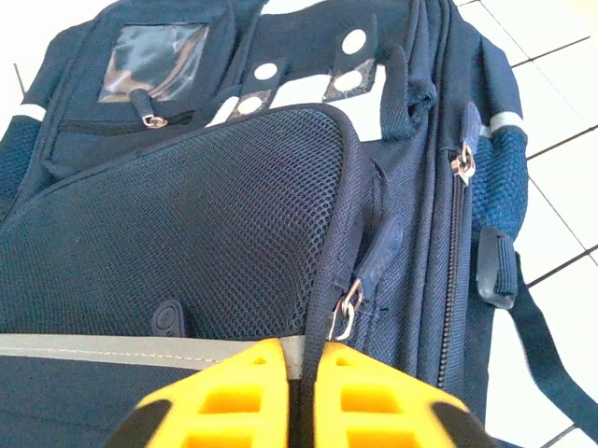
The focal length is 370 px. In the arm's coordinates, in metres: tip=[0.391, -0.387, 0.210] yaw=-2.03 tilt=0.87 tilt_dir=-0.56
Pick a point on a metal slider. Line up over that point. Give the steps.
Metal slider: at (346, 308)
Where the gripper would land: (270, 375)
Offset right in the image: about 0.011 m
Offset up in the image: about 0.012 m
Image right, in the arm's axes = (cos(yaw), sin(yaw)) = (cos(-2.03), sin(-2.03)) = (-0.443, -0.896)
Image up, in the arm's axes = (-sin(yaw), cos(yaw)) = (0.896, -0.443)
Move = offset right * image right + offset up * image up = 0.011 * (-0.443, -0.896) + 0.012 * (0.896, -0.443) = (0.006, -0.015) m
Goal = tip + move = (0.391, -0.387) + (0.006, -0.015) = (0.397, -0.402) m
Length of the move = sqrt(0.006^2 + (-0.015)^2) = 0.016 m
Lined up before moving (within 0.02 m)? 0.016 < 0.02, so yes
